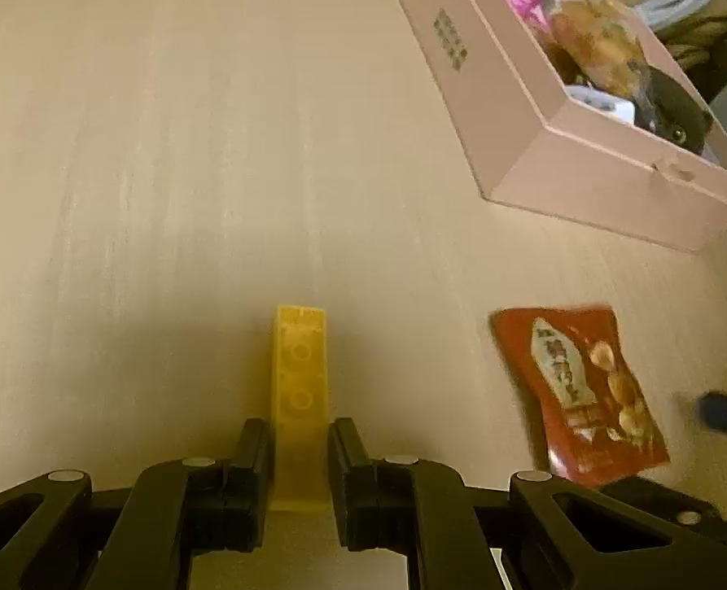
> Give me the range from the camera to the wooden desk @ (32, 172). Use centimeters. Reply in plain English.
I'd say 18.6 cm.
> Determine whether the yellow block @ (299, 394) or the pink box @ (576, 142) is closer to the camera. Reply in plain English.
The closer one is the yellow block.
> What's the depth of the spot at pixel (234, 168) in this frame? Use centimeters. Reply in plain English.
I'd estimate 22.9 cm.
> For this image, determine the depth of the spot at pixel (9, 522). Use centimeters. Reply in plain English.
7.5 cm.
